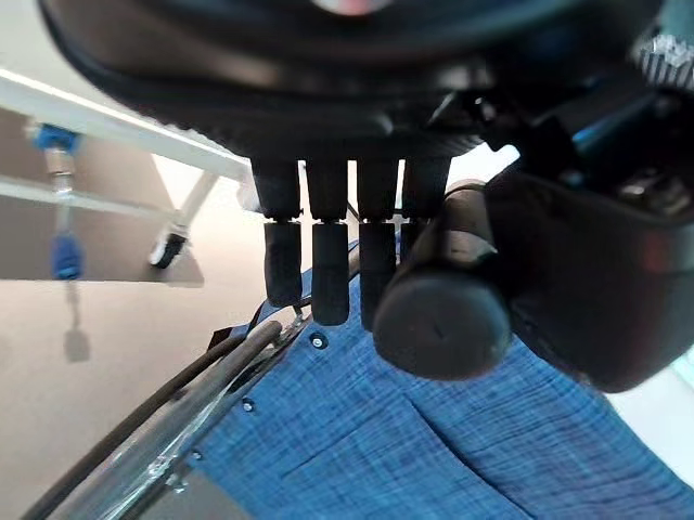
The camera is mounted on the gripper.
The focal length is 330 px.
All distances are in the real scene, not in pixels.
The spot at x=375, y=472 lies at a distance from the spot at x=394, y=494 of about 23 mm.
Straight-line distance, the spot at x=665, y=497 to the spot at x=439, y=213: 267 mm.
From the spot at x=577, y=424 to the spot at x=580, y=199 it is 179 mm.
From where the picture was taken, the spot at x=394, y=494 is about 247 mm away.
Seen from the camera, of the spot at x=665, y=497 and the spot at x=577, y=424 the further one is the spot at x=665, y=497.
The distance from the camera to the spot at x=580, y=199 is 54 mm.
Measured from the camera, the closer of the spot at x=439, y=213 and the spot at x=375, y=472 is the spot at x=439, y=213.
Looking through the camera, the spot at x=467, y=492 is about 224 mm away.
